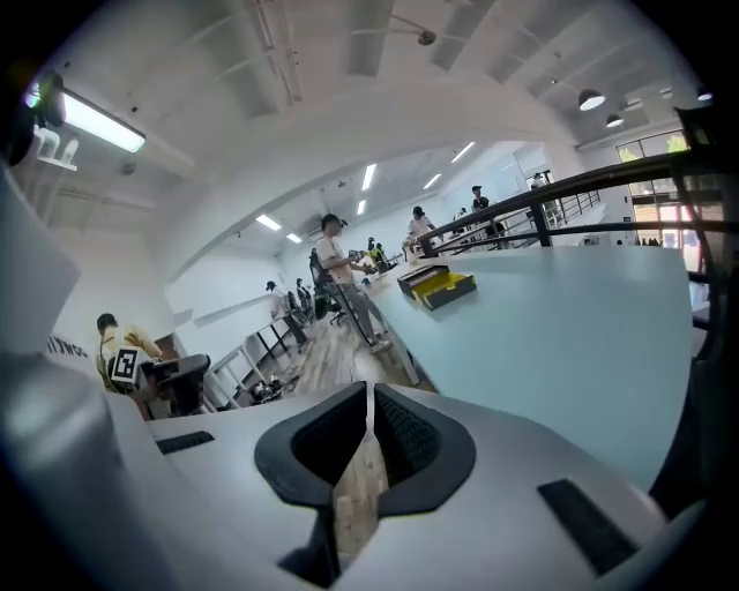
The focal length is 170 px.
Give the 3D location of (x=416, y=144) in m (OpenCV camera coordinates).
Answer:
(0.611, -2.075, 1.905)

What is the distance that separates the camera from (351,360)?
2.070m

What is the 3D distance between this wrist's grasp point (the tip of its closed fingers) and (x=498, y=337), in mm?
315

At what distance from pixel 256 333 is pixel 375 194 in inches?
199.92

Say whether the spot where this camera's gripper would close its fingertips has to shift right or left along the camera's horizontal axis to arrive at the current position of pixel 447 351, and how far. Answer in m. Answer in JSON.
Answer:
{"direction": "right", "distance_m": 0.164}

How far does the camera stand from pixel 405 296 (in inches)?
33.66

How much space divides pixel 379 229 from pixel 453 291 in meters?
5.173

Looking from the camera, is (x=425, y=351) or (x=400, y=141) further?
(x=400, y=141)

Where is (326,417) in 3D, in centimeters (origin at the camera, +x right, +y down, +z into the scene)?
(-2.1, 5.7, 7.1)

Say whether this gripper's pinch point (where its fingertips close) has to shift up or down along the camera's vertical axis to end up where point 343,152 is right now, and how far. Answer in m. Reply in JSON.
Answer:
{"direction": "up", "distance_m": 1.807}

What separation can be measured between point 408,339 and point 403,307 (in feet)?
0.876

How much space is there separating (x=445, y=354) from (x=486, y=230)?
9.809 feet

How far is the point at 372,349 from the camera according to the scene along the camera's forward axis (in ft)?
6.815

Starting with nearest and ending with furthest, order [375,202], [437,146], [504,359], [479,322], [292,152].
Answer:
1. [504,359]
2. [479,322]
3. [292,152]
4. [437,146]
5. [375,202]

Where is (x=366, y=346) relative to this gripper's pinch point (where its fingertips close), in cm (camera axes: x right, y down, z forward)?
(-5.8, 60.9, 212.2)

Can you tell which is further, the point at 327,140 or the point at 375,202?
the point at 375,202

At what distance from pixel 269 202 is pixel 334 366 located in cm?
217.1

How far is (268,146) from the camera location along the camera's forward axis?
5.043 ft

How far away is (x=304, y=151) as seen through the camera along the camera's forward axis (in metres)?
1.664

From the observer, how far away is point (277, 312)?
3.543 metres

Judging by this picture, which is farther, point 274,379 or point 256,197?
point 274,379

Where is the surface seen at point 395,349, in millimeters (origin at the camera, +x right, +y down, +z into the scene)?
(271, 601, 1922)

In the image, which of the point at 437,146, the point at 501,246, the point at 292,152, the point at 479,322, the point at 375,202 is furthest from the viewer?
the point at 375,202

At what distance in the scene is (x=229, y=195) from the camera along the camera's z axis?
1600 mm

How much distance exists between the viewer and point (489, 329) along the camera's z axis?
328mm

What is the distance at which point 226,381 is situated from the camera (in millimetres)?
2164

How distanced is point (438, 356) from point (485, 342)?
3.87 inches
